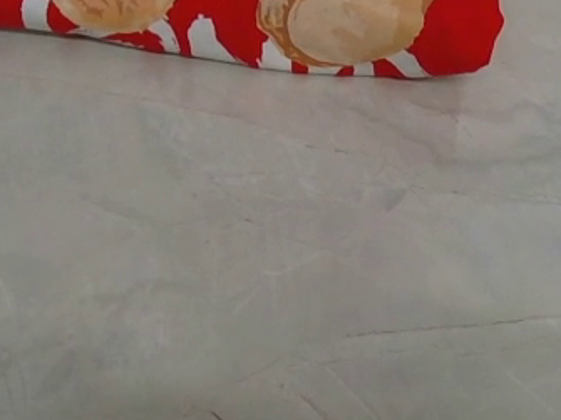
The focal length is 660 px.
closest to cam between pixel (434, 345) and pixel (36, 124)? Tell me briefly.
Between pixel (36, 124) and pixel (434, 345), the nearer to the camera turns out to be pixel (434, 345).
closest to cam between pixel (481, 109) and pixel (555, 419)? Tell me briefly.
Between pixel (555, 419) and pixel (481, 109), the nearer to the camera turns out to be pixel (555, 419).
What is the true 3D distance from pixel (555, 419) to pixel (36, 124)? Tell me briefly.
Taking depth into account, pixel (555, 419) and pixel (36, 124) are 7.2 in apart.
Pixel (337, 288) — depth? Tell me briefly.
Pixel (337, 288) is at a depth of 7.3 in.
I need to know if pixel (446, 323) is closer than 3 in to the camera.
no
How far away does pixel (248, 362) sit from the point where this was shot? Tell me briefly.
The range from the camera to pixel (248, 362) is 6.7 in.
